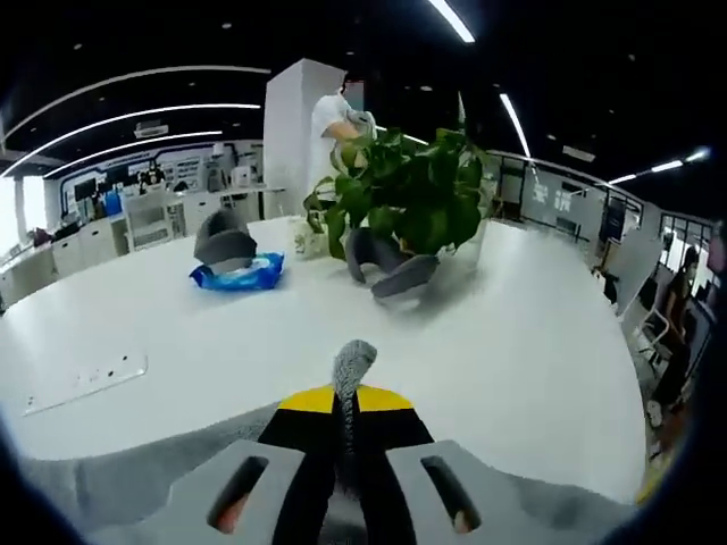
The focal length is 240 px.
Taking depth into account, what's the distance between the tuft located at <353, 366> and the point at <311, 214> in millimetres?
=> approx 396 mm
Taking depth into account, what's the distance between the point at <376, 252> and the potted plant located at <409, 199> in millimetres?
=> approx 121 mm
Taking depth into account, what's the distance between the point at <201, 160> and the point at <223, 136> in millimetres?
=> approx 886 mm
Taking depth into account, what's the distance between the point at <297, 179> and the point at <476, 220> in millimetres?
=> approx 2695 mm
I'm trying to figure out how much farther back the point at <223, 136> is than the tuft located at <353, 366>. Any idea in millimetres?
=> 4569 mm behind.
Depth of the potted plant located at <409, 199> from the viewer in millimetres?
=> Close to 374 mm.
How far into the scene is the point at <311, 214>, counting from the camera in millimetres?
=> The depth is 458 mm.
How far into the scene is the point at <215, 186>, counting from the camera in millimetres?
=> Estimated at 2587 mm.
